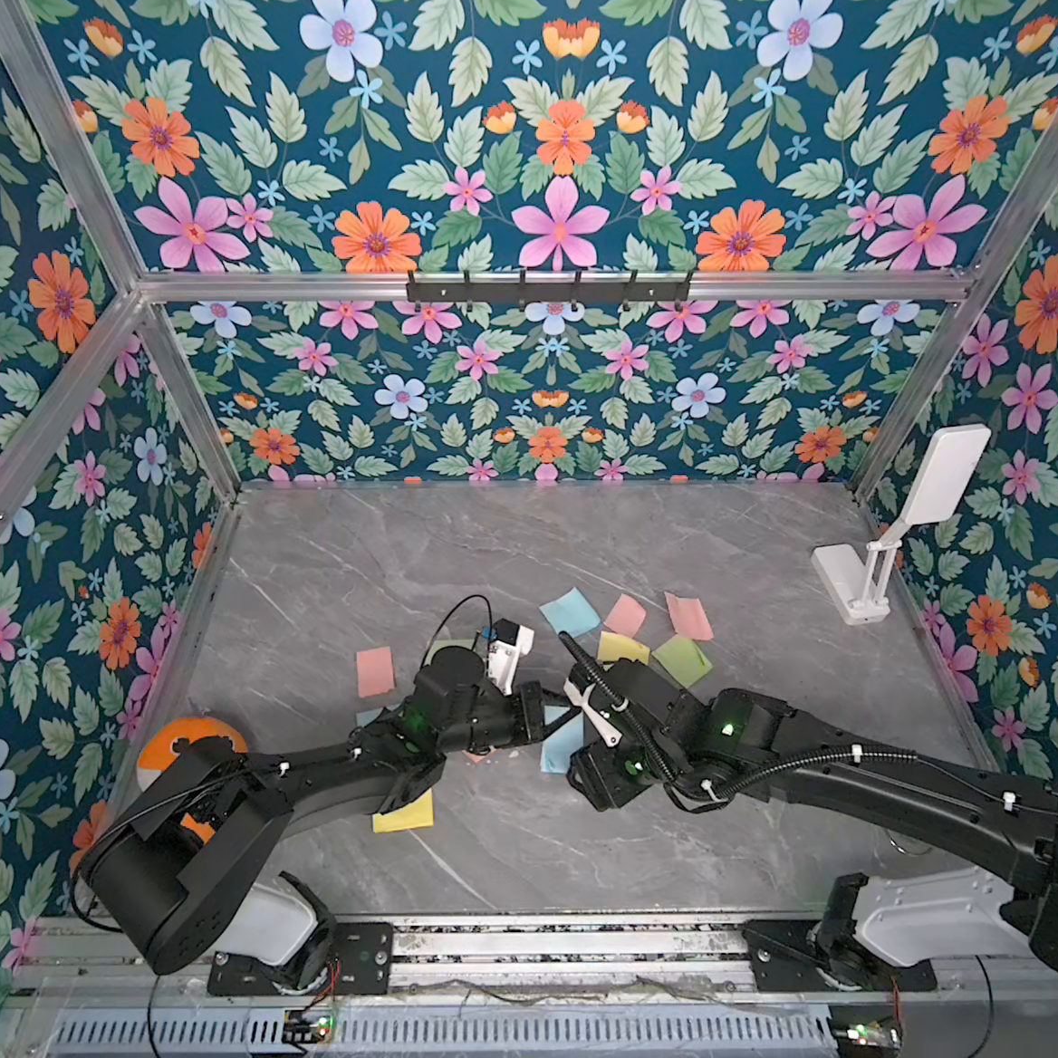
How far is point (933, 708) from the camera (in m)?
0.960
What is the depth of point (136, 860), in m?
0.446
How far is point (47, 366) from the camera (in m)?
0.805
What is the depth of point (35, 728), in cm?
78.9
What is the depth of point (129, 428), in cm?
97.6
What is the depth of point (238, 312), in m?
0.990
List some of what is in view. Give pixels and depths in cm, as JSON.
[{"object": "torn pink memo page", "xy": [625, 617], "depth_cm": 104.8}, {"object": "black hook rail", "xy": [467, 293], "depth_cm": 93.5}, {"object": "white phone stand", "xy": [856, 582], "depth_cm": 102.0}]
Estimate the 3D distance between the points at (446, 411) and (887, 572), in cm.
74.4
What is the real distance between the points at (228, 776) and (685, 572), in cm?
81.5
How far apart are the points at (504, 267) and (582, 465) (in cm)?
40.2
